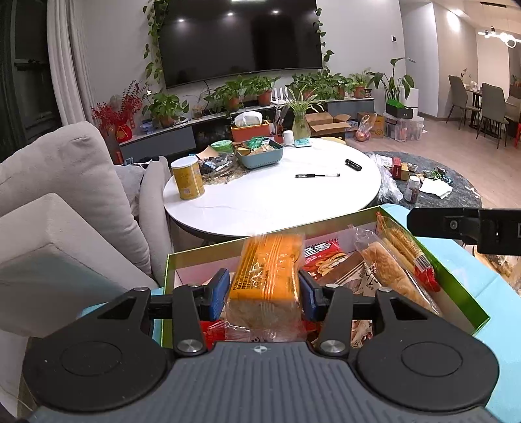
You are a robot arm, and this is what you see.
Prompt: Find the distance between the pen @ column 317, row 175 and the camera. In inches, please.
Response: 29.4 inches

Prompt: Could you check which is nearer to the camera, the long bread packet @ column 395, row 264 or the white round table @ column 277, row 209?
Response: The long bread packet

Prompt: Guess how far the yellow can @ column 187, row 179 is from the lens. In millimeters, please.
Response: 691 millimeters

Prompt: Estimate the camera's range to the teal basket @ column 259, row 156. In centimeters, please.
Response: 82.9 centimeters

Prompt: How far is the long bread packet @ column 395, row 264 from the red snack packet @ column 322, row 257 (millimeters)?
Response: 76 millimeters

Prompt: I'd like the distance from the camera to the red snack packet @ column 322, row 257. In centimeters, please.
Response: 24.6 centimeters

